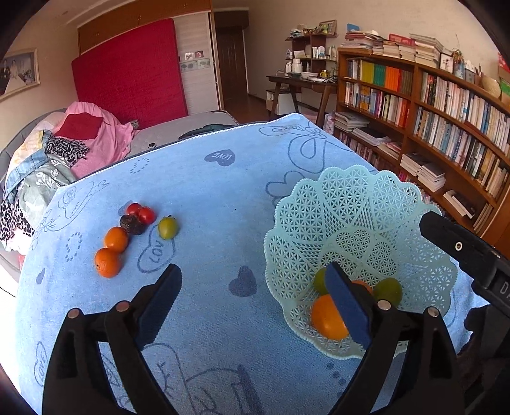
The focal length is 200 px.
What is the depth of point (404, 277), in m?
0.17
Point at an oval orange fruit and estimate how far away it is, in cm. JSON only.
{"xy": [107, 260], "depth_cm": 19.1}
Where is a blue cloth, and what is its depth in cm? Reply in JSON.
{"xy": [225, 352], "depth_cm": 15.1}
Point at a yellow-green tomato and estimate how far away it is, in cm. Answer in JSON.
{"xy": [167, 226], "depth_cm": 24.1}
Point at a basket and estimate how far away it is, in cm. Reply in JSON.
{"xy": [354, 218], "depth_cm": 23.3}
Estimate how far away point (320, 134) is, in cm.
45.1
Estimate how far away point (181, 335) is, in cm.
16.1
